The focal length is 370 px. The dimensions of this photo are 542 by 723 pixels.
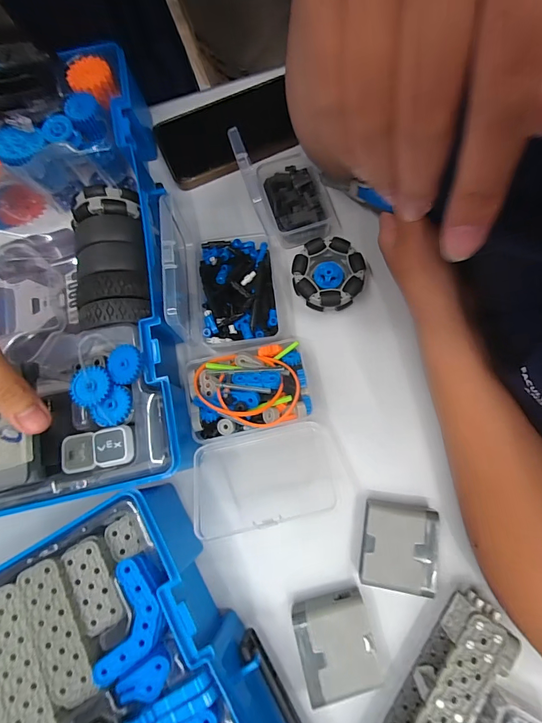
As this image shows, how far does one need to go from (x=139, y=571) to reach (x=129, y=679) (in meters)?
0.054

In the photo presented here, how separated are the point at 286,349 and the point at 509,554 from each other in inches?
7.96

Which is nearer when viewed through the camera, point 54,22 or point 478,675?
point 478,675

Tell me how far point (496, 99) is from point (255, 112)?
0.348m

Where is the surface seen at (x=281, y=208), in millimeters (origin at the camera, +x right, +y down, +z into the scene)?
(12, -139, 329)

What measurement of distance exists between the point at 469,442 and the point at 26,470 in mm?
279

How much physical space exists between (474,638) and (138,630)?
0.677ft

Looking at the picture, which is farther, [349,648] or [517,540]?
[349,648]

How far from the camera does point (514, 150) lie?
9.6cm

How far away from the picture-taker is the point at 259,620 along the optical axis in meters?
0.278

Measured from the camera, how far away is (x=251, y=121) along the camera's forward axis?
0.375m

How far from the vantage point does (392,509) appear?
26.4cm

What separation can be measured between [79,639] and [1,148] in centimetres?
35.1

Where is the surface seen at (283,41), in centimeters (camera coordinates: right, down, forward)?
(1.7, -35.1, 39.4)

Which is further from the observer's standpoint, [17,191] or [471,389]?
[17,191]

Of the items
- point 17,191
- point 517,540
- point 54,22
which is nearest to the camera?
point 517,540

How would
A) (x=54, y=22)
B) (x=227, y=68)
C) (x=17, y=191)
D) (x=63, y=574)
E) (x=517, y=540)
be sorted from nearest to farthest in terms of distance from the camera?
(x=517, y=540) → (x=63, y=574) → (x=54, y=22) → (x=17, y=191) → (x=227, y=68)

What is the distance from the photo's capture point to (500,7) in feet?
0.270

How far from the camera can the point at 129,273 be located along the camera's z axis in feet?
0.916

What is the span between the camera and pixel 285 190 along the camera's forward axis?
33.5 cm

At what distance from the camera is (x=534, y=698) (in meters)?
0.242

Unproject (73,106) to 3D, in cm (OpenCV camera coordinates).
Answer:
(-15.7, -20.8, 31.1)

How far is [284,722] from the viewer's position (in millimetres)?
243
